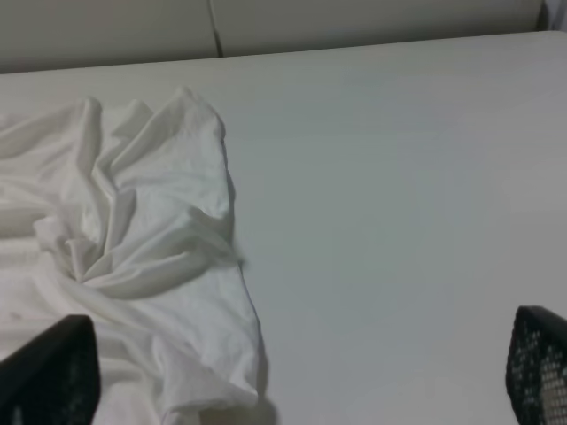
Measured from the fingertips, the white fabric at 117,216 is 38.7cm away.
